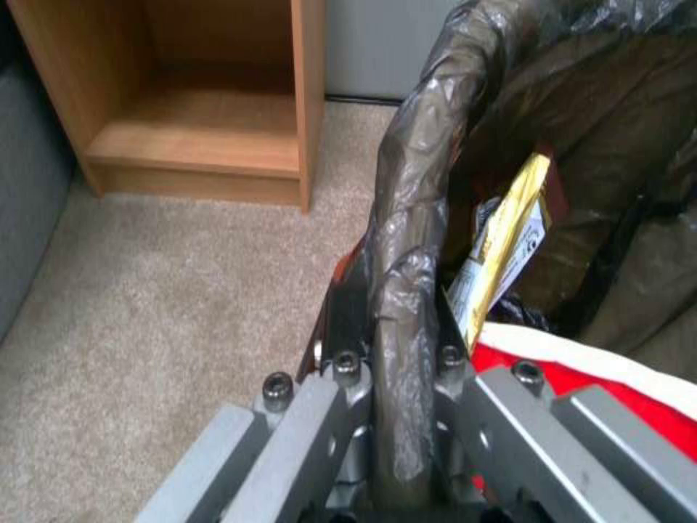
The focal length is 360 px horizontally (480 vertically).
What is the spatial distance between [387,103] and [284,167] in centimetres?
38.2

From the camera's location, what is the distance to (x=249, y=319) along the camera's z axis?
549 mm

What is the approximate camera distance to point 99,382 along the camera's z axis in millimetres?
480

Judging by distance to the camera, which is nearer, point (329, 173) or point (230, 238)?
point (230, 238)

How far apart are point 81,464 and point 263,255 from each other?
0.324 m

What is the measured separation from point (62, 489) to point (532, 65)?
1.790ft

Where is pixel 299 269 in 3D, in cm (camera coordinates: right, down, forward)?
(-8.5, 0.6, 60.8)

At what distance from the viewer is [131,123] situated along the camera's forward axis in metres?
0.693

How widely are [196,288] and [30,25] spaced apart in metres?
0.368

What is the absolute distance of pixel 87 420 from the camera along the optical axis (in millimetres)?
452

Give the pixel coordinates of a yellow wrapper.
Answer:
(502, 247)

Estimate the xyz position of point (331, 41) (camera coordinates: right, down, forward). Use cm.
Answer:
(-4.3, -38.8, 82.8)

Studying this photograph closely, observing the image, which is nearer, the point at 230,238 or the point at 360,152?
the point at 230,238

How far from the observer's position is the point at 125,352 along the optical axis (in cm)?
50.5

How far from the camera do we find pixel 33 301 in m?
0.537

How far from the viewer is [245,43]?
32.75 inches

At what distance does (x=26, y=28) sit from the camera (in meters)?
0.512

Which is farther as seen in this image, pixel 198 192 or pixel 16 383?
pixel 198 192
